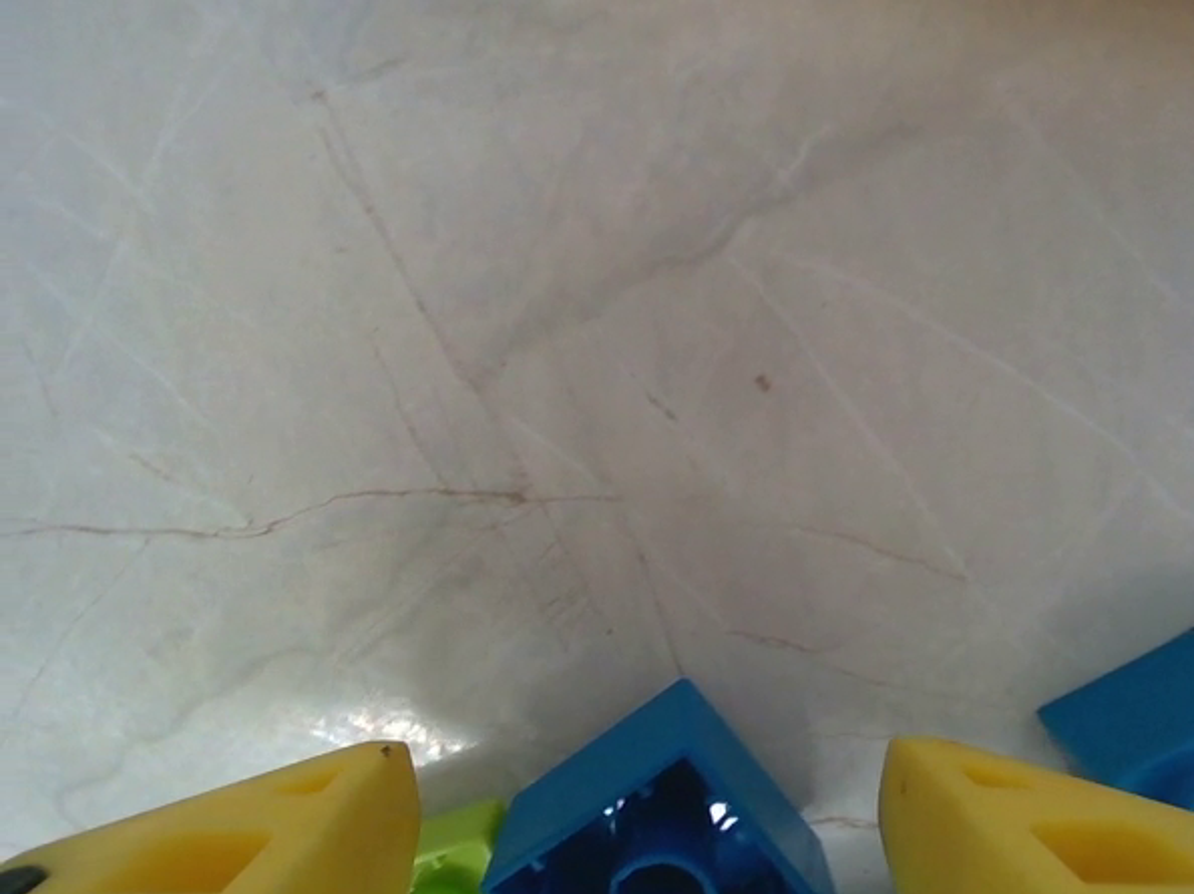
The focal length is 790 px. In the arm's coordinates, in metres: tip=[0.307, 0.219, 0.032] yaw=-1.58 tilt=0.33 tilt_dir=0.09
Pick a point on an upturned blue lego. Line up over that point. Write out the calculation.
Upturned blue lego: pixel (664, 846)
Going straight down, the gripper lands at: (647, 765)
Gap right in the image ~ 0.002 m
Gap up in the image ~ -0.008 m
Image right, in the arm's axes = (cos(yaw), sin(yaw)) = (cos(-1.58), sin(-1.58)) = (-0.009, -1.000)
Image up, in the arm's axes = (-sin(yaw), cos(yaw)) = (1.000, -0.009)
Move = gap right * image right + gap up * image up = 0.002 * (-0.009, -1.000) + (-0.008) * (1.000, -0.009) = (-0.008, -0.002) m
Goal = tip + move = (0.307, 0.219) + (-0.008, -0.002) = (0.299, 0.217) m
Distance to move = sqrt((-0.008)**2 + (-0.002)**2) = 0.008 m
Already lined up (within 0.02 m)? 0.008 < 0.02, so yes
